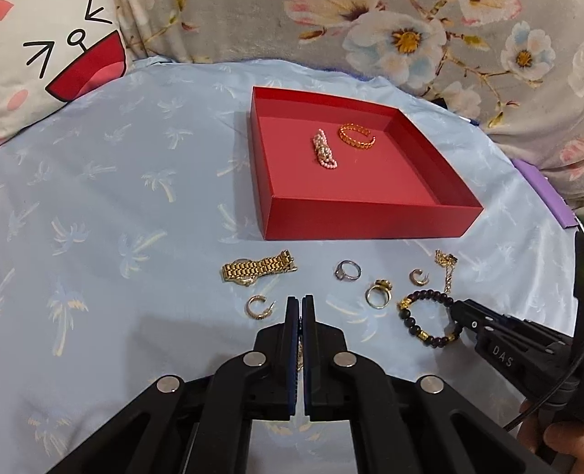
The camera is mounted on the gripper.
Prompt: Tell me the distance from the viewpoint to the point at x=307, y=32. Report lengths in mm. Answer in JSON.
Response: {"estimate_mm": 456}

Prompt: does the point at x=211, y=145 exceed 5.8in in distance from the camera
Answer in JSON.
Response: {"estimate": true}

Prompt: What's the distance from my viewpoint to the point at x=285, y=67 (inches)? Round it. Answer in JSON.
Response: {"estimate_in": 20}

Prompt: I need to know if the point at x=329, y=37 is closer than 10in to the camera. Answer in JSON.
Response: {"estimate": false}

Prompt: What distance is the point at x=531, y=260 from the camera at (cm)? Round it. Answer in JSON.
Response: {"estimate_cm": 30}

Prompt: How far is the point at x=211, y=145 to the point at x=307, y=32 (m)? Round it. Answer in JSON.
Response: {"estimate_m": 0.36}

